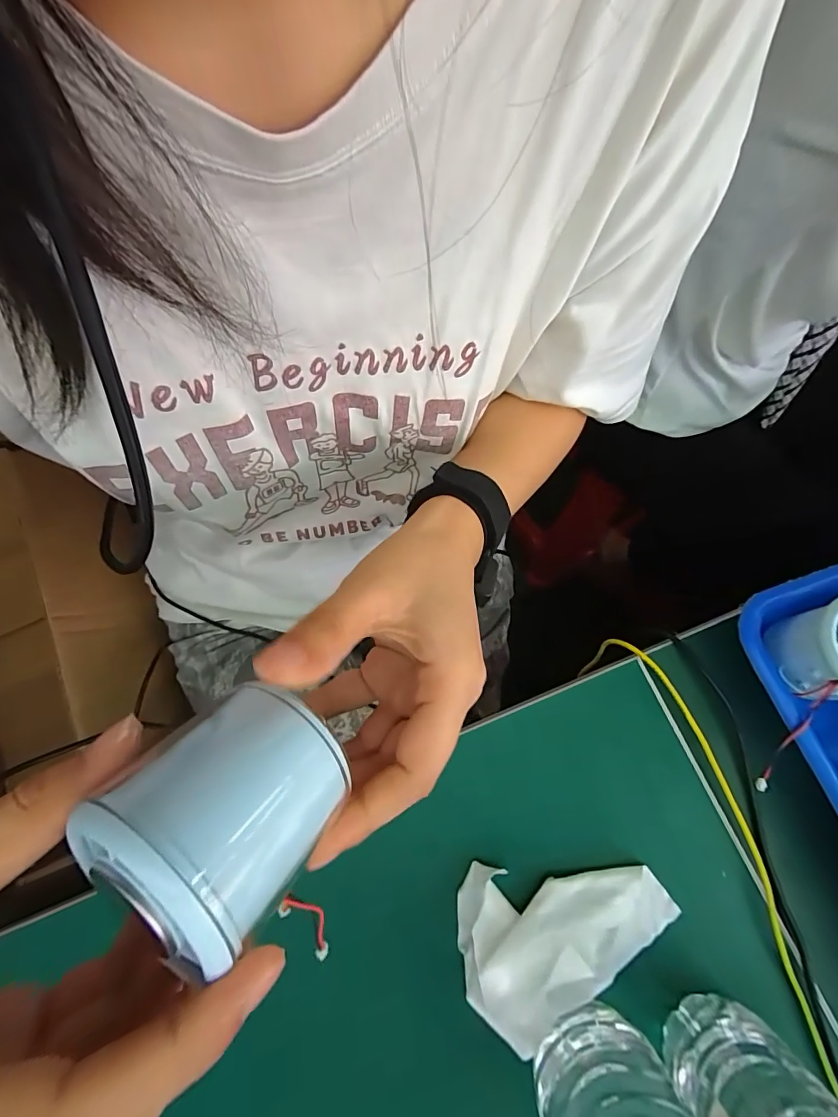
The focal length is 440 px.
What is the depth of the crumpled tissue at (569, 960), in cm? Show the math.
Edges: (457, 913), (680, 913)
True size ~ 11.8 cm
Apparent size = 680 - 457 = 223 px
Depth = focal length * true size / apparent size = 440 * 11.8 / 223 = 23.3 cm
